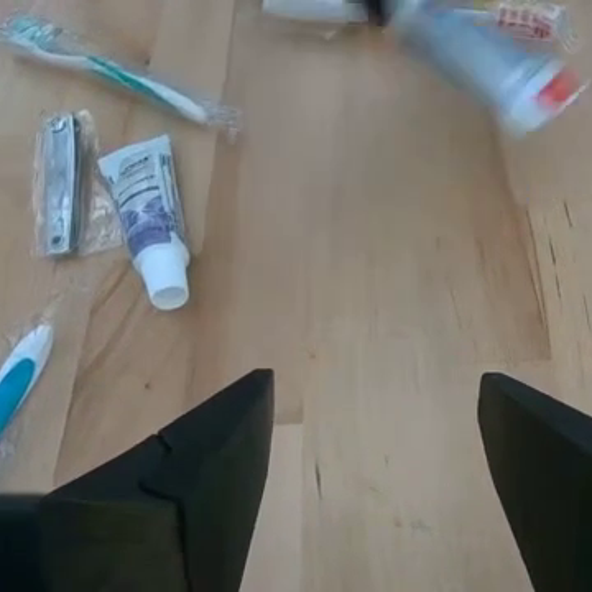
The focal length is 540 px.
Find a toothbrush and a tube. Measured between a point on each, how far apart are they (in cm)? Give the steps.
Toothbrush: pixel (25, 362), depth ≈ 20.8 cm
Tube: pixel (138, 165), depth ≈ 24.6 cm
Gap in the image plane ≈ 9.2 cm
Depth gap = 24.6 − 20.8 = 3.8 cm
Total distance = √(gap in the image plane² + depth gap²) = √(9.2² + 3.8²) = 10.0 cm
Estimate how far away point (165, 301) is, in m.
0.212
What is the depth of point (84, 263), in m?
0.239
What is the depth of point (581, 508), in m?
0.070
